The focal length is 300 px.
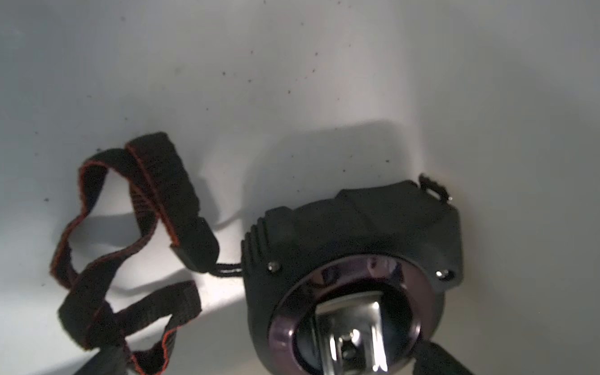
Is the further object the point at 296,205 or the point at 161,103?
the point at 296,205

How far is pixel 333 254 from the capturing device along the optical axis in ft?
0.276

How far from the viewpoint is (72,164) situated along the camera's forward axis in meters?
0.084

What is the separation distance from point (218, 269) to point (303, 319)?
33 mm

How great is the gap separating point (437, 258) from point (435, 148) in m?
0.040

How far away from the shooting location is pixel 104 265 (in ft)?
0.297

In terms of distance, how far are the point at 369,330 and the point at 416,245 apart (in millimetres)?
26

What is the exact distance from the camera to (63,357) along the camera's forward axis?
0.354ft

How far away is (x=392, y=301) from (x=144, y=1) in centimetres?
10.3

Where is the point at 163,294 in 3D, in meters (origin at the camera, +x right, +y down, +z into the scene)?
(-0.049, 0.036, 0.104)

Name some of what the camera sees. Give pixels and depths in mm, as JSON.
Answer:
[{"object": "black tape measure", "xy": [352, 286], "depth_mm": 85}]

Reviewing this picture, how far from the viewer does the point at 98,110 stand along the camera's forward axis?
80 millimetres

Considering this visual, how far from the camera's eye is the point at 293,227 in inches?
3.67

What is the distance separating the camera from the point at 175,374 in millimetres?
122

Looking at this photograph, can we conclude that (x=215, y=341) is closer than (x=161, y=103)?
No

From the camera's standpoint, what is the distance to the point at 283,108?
0.093m

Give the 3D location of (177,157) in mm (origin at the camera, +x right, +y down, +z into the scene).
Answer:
(-36, -8, 85)
